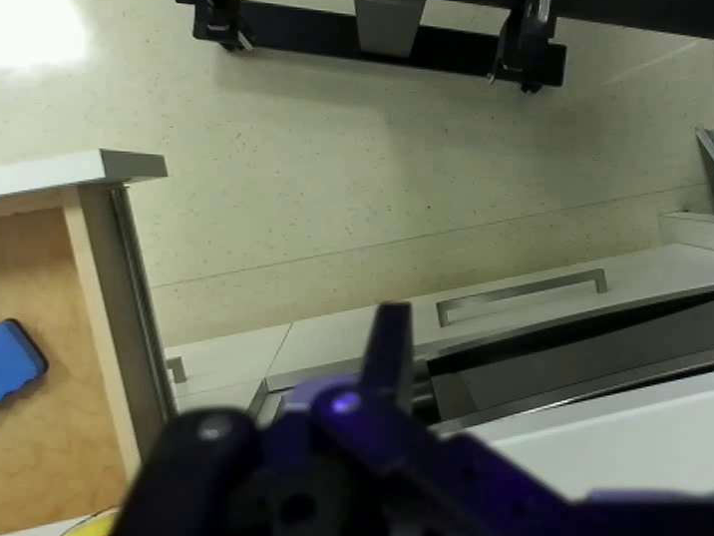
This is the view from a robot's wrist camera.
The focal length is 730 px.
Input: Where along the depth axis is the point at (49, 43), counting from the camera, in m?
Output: approximately 1.370 metres
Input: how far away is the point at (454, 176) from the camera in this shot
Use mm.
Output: approximately 1365 millimetres
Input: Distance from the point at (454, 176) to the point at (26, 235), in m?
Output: approximately 0.856 metres
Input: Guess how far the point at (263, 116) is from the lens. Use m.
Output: approximately 1.367 metres
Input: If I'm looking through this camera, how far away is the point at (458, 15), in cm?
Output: approximately 130.6 centimetres
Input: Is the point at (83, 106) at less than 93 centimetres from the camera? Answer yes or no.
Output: no
